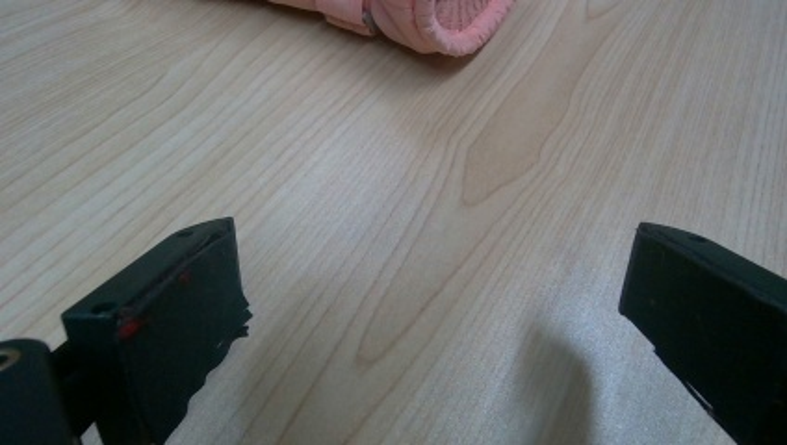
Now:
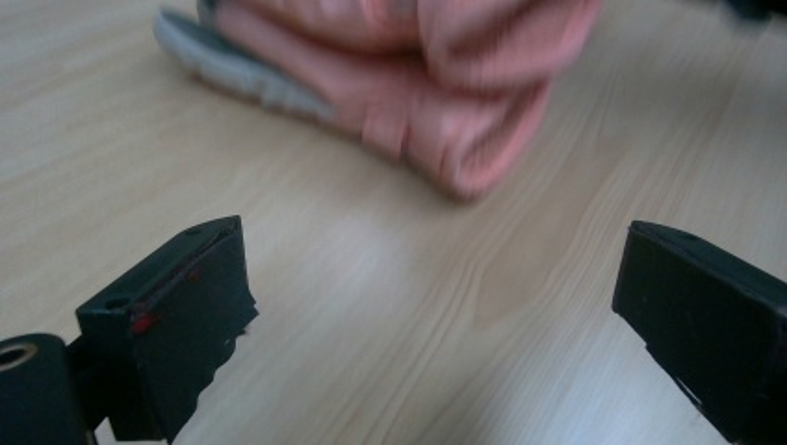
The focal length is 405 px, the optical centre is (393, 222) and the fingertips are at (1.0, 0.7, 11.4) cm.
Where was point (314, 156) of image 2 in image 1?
[267, 40]
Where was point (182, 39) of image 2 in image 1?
out of view
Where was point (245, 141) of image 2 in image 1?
[178, 33]
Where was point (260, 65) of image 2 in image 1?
out of view
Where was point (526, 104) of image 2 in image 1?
out of view
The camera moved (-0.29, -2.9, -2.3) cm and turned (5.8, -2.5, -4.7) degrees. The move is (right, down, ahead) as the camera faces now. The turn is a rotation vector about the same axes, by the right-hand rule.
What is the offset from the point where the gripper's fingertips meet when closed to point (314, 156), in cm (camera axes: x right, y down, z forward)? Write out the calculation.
Same point in image 1: (267, 40)
Lens distortion: small
With the camera's turn undone = (267, 40) rotated by (-5.8, 2.5, 4.7) degrees = (304, 81)
Shift in y = 81 - 156 = -75 px
Pixels from centre = 81 - 222 = -141 px
Depth = (focal length · move down - pixels from centre · move ahead) / shift = (405 · (-2.9) - (-141) · (-2.3)) / (-75) = (-1174.5 - 324.3) / (-75) = -1498.8 / (-75) = 20.0 cm
Right of the camera = (x - centre x) · depth / focal length = (314 - 393) · 20.0 / 405 = -3.9 cm
Down from the camera = (y - centre y) · depth / focal length = (156 - 222) · 20.0 / 405 = -3.3 cm
Offset = (right, down, depth) - fingertips = (-3.9, -3.3, 20.0) - (1.0, 0.7, 11.4) = (-4.9, -4.0, 8.6) cm
Would closing now pinch that exact spot? no
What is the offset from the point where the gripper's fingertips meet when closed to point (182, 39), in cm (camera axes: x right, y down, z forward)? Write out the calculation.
Same point in image 1: out of view, so can't triangulate
Estimated depth ≈ 22.0 cm
Right of the camera ≈ -11.6 cm
Down from the camera ≈ -10.1 cm
Offset = (right, down, depth) - fingertips = (-11.6, -10.1, 22.0) - (1.0, 0.7, 11.4) = (-12.6, -10.8, 10.6) cm
Would closing now pinch that exact spot? no
